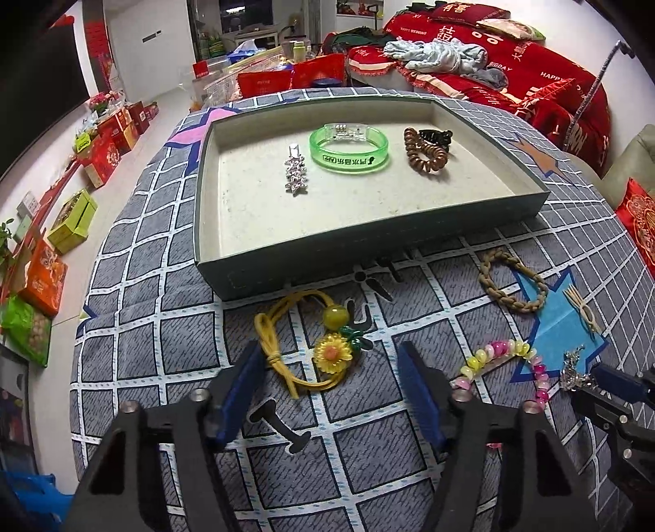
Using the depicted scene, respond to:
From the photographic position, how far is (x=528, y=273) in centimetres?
14.4

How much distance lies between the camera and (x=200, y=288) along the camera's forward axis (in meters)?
0.142

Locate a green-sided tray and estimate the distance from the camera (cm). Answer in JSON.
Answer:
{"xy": [369, 242], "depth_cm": 13.4}

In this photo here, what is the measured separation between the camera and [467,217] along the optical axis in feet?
0.481

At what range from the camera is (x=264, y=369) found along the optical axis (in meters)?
0.116

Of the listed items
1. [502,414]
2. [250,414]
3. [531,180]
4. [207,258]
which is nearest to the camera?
[502,414]

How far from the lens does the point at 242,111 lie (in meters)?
0.314

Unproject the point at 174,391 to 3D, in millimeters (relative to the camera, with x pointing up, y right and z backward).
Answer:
(-60, -85, -109)

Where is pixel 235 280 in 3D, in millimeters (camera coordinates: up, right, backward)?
(0, -49, -124)

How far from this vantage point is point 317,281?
0.145m

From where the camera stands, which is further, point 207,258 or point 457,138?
point 457,138

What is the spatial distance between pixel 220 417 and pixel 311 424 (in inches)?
2.01

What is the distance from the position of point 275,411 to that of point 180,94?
4.326 metres

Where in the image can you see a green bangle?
(349, 150)

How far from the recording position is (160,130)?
168.3 cm

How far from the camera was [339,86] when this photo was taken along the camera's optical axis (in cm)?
57.1

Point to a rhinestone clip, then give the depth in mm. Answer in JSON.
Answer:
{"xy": [294, 172], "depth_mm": 188}

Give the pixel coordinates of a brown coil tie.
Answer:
[426, 154]

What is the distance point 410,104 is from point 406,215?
0.247 metres

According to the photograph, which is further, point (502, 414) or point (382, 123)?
point (382, 123)

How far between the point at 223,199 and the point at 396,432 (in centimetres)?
20.2

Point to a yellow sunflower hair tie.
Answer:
(311, 348)
